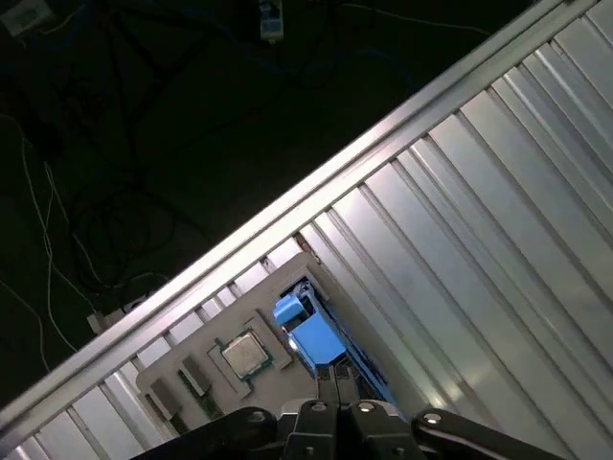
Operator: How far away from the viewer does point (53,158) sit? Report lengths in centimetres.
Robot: 122.7 cm.
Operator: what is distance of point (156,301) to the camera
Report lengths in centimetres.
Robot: 36.8 cm.
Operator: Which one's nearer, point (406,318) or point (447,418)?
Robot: Point (447,418).
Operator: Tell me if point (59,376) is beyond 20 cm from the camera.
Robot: Yes.
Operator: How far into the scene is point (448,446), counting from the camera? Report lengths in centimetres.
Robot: 9.9 cm.
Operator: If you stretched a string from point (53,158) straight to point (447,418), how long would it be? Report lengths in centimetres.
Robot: 145.0 cm.
